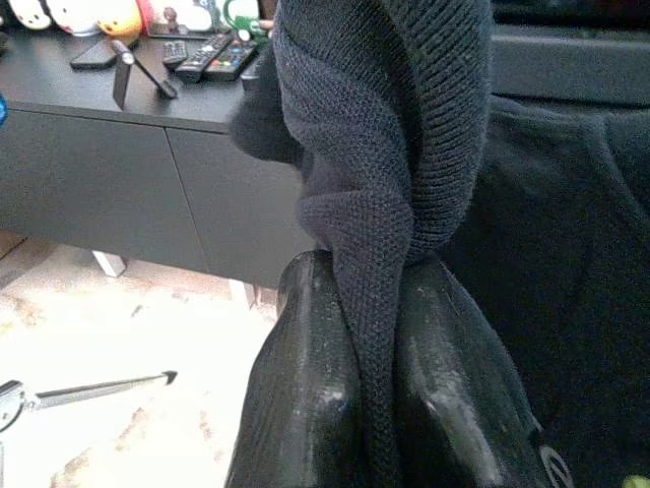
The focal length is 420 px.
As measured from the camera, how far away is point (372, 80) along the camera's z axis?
0.067 m

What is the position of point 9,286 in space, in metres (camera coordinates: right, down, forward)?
(-0.861, 0.116, 1.112)

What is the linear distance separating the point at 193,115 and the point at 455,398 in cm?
58.8

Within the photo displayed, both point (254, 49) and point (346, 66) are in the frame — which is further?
point (254, 49)

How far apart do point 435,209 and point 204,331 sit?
1.002m

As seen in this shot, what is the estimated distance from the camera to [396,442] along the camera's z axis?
0.060m

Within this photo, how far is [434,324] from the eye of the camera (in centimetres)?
6.0

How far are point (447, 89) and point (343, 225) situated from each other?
0.026m

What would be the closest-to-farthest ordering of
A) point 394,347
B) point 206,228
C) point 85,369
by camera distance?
point 394,347 < point 206,228 < point 85,369

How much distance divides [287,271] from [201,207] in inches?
25.20

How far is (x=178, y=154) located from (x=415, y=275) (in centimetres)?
60.6

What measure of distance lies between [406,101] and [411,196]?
0.015 meters

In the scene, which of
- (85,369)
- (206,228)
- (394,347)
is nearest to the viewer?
(394,347)

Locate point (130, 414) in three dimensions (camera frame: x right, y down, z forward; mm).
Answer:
(-409, 353, 852)

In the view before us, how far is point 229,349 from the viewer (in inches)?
37.82

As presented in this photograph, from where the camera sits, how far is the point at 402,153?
2.62 inches

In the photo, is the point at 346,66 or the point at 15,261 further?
the point at 15,261

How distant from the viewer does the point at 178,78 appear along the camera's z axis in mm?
673

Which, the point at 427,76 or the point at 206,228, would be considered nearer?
the point at 427,76

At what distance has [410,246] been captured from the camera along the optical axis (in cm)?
7.1

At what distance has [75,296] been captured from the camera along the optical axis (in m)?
1.081

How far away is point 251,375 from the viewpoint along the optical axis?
60mm

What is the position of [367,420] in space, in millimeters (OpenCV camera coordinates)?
(6, 26, 60)
